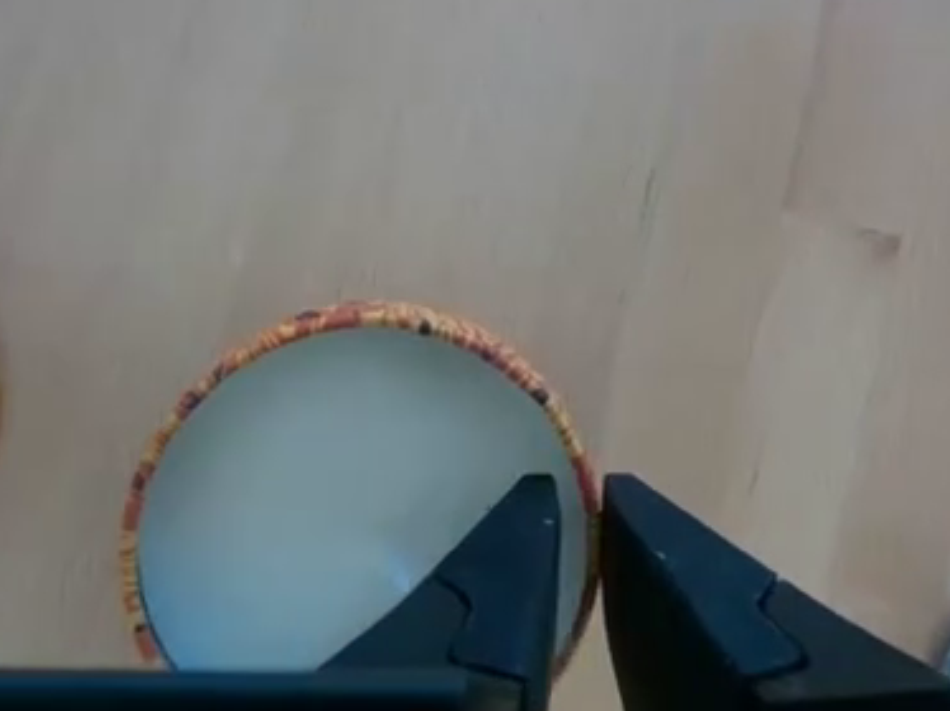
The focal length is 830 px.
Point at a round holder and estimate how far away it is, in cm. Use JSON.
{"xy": [328, 468], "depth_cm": 10.1}
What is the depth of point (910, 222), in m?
0.30
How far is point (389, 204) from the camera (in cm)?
27.6
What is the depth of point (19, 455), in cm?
26.3
